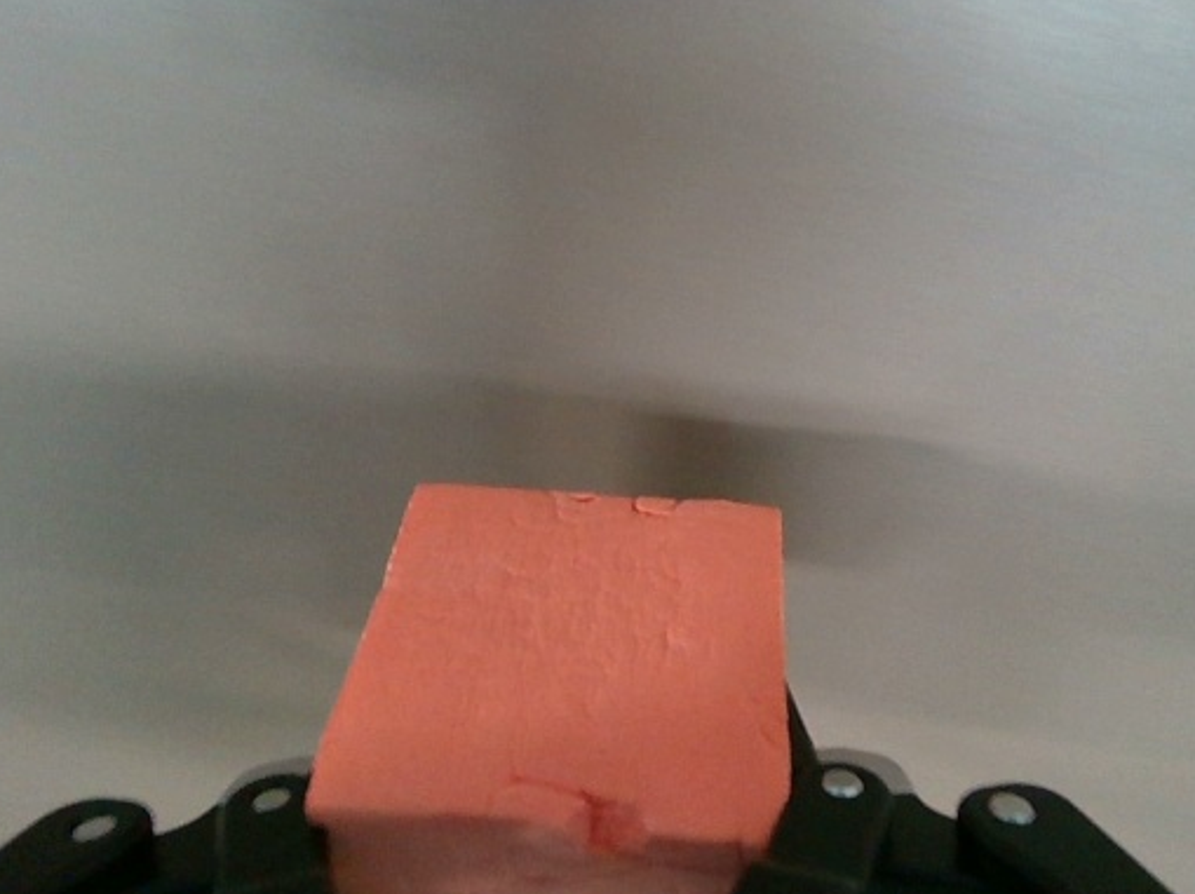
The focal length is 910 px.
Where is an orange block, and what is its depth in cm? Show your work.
Position in the image: (557, 740)
Endpoints: (337, 705), (786, 709)
Size in pixels = √((786 − 337)² + (709 − 705)²) = 449 px
Real size ≈ 5.8 cm
Depth = focal length × real size ÷ size in pixels = 910 × 5.8 ÷ 449 = 11.8 cm
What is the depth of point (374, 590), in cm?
21.4
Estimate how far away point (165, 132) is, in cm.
17.6
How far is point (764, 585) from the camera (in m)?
0.137
